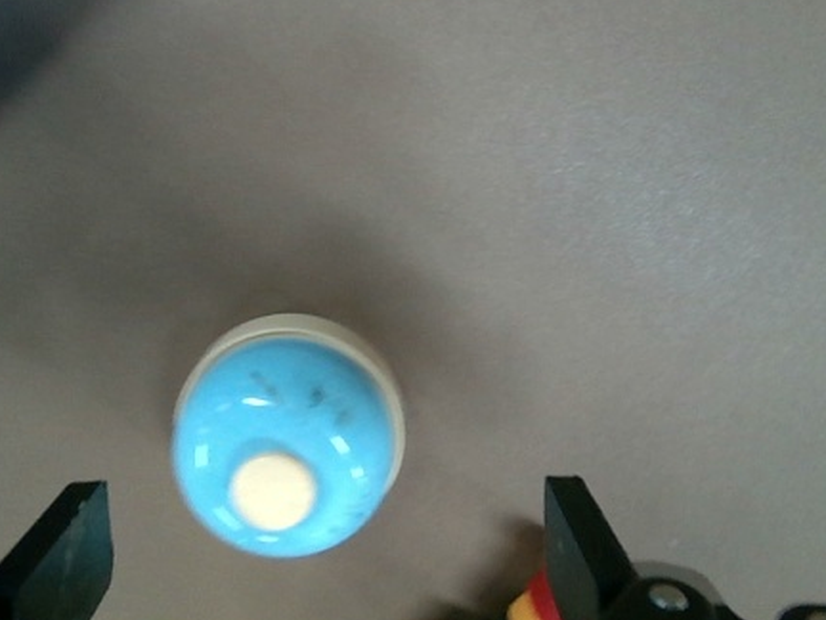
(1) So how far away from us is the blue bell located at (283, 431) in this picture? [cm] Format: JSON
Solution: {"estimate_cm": 18.0}
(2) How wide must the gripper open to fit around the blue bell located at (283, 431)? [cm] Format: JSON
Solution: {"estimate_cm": 6.2}
